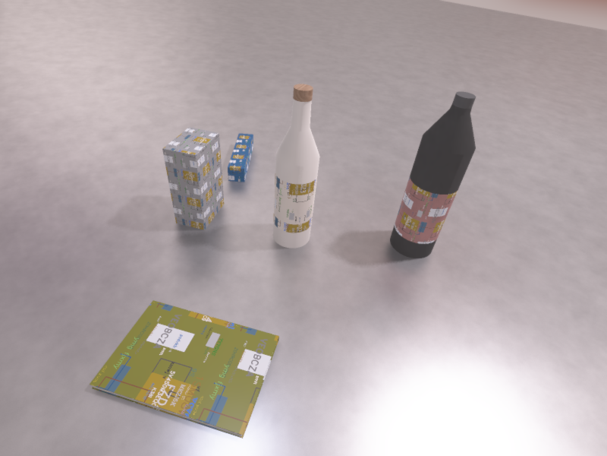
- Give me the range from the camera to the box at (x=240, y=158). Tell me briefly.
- I'd estimate 889 mm.
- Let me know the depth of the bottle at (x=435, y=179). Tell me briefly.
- It's about 606 mm away.
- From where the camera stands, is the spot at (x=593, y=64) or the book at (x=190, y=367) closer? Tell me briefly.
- I'd say the book at (x=190, y=367).
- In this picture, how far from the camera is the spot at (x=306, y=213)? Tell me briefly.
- Estimated at 667 mm.
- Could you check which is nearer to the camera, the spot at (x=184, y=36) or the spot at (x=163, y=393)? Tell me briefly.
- The spot at (x=163, y=393) is nearer.
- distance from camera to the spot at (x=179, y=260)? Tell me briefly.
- Roughly 662 mm.
